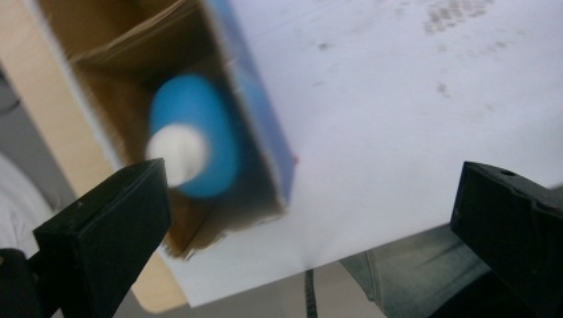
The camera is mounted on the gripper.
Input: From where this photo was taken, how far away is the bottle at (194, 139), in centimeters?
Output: about 15.9 centimeters
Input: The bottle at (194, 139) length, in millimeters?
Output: about 83 millimeters
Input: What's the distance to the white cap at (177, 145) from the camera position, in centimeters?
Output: about 15.3 centimeters
